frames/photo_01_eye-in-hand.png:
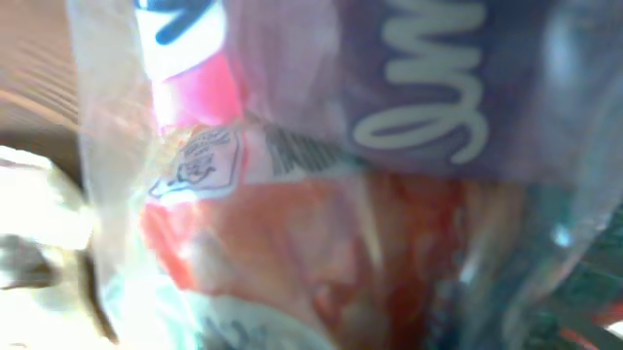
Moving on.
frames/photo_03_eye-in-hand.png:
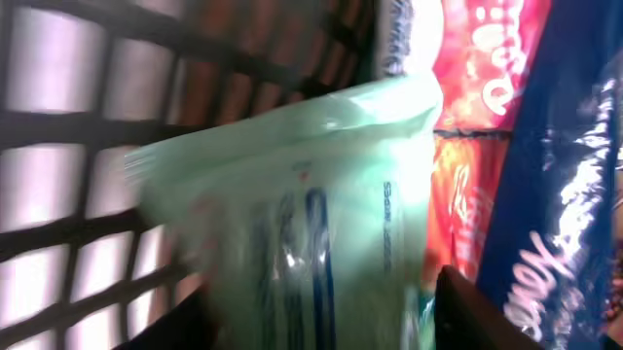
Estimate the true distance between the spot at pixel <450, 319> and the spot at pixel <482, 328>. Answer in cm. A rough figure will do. Around 1 cm.
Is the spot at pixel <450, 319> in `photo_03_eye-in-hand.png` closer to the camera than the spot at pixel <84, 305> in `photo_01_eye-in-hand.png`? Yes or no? Yes.
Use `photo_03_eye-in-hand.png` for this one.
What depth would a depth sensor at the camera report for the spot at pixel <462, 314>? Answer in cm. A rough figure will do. Around 6 cm.
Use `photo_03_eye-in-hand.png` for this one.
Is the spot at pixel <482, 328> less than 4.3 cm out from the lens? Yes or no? No.
